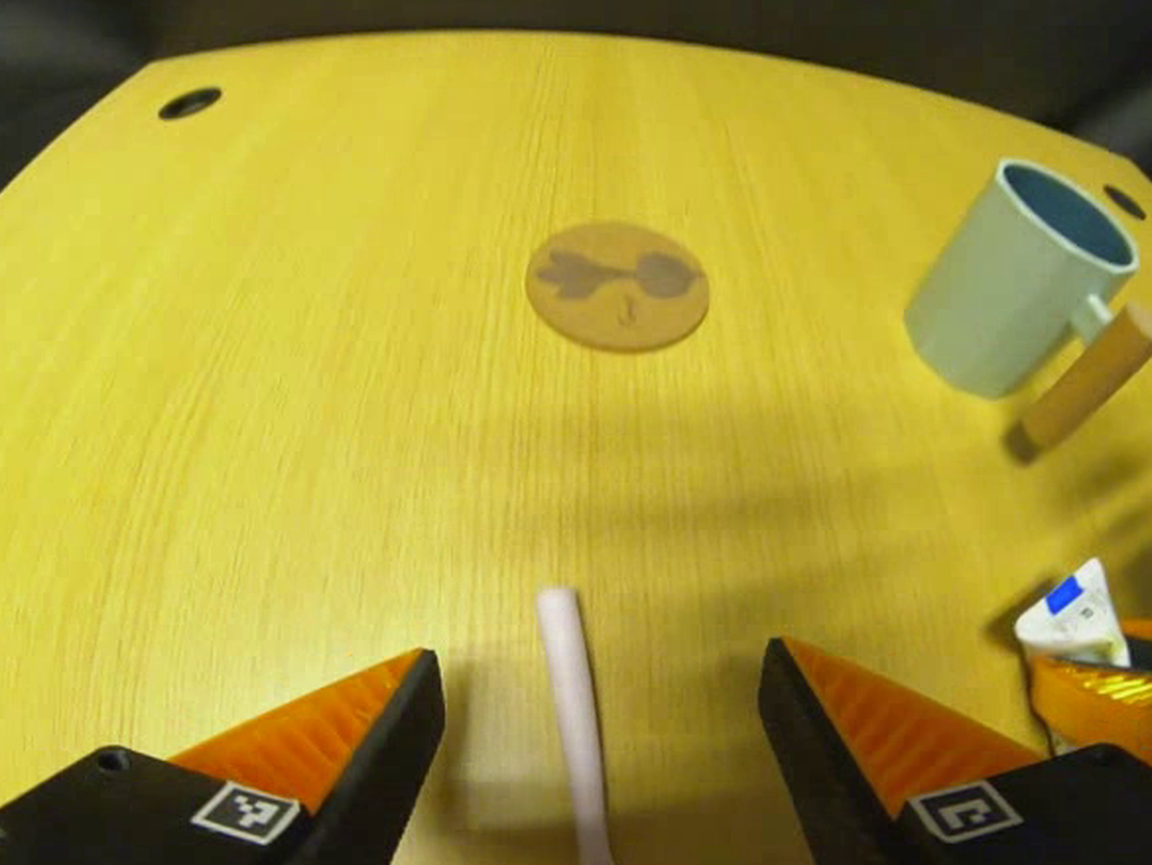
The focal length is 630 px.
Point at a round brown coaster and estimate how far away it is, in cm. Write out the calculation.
Position in the image: (617, 284)
Edge pixels: (528, 287), (707, 287)
Apparent span = 707 - 528 = 179 px
Physical span ≈ 8.2 cm
Distance from the camera = focal length × physical span / apparent span = 630 × 8.2 / 179 = 28.9 cm
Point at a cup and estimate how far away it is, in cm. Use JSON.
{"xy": [1015, 278], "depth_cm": 20.6}
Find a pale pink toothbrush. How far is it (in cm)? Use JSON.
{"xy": [585, 785], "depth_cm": 14.9}
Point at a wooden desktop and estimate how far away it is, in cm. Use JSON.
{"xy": [233, 406], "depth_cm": 22.7}
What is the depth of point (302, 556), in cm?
19.2
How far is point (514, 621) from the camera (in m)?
0.19
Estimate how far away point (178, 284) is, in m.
0.27
